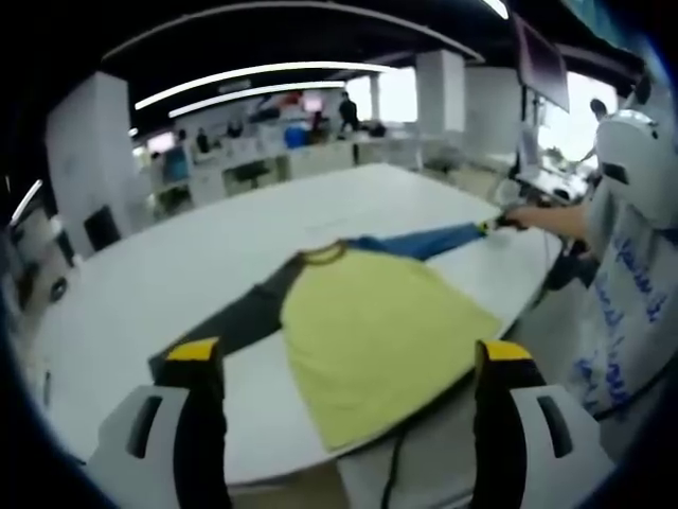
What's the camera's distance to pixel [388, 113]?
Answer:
521.6cm
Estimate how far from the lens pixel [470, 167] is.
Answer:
416.4cm
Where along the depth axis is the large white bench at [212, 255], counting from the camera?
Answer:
61.7cm
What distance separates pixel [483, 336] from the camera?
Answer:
33.4cm
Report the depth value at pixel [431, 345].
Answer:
33.9cm
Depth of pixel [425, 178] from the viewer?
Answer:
112.9cm
